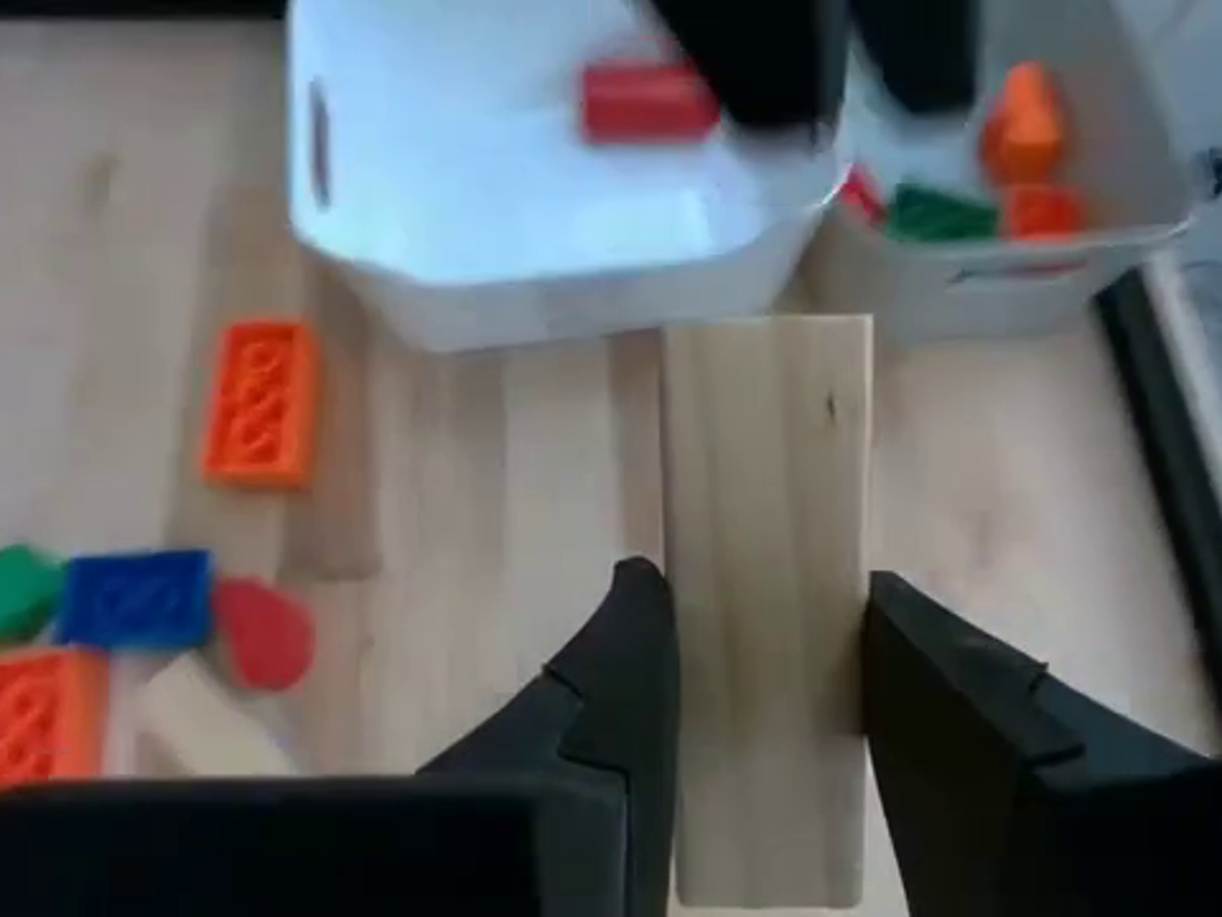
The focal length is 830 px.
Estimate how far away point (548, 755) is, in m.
0.061
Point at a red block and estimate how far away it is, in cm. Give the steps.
Pixel: (645, 100)
Edges: (650, 62), (650, 143)
Span in the image = 143 - 62 = 81 px
True span ~ 3.5 cm
Depth = focal length * true span / span in the image = 830 * 3.5 / 81 = 35.9 cm
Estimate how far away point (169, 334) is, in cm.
34.3
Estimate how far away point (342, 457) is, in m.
0.330
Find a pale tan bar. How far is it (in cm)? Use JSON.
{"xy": [762, 520], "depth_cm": 9.8}
